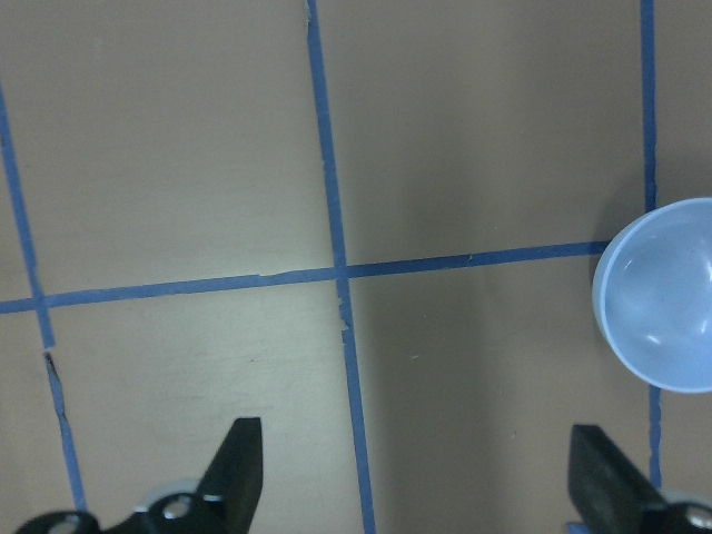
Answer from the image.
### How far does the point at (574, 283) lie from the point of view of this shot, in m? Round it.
Its depth is about 0.40 metres.

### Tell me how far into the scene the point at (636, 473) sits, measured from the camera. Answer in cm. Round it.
About 12 centimetres.

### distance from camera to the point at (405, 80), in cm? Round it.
Estimated at 38 centimetres.

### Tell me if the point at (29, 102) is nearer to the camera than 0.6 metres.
yes

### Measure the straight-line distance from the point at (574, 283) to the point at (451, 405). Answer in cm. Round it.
roughly 14 centimetres

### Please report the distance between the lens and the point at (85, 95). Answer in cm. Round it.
Close to 39 centimetres.

